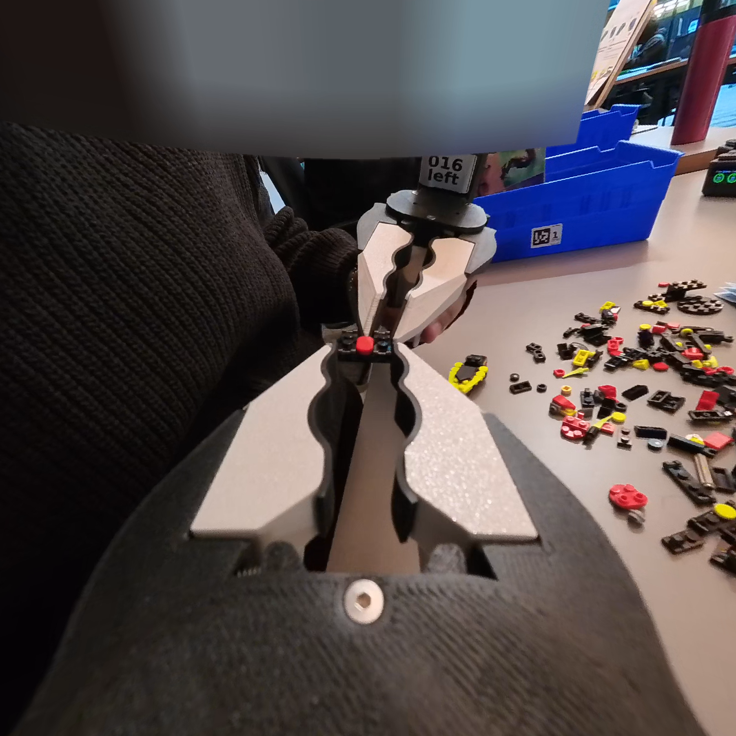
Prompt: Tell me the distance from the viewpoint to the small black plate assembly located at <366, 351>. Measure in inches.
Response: roughly 5.9 inches

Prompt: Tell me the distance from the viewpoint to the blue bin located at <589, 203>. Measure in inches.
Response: roughly 17.8 inches

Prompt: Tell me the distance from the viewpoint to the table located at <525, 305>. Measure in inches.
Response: roughly 16.0 inches

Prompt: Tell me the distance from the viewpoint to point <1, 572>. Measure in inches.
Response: roughly 4.6 inches

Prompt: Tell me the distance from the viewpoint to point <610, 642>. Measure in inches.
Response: roughly 1.9 inches

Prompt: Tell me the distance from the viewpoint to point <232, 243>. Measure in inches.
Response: roughly 8.2 inches

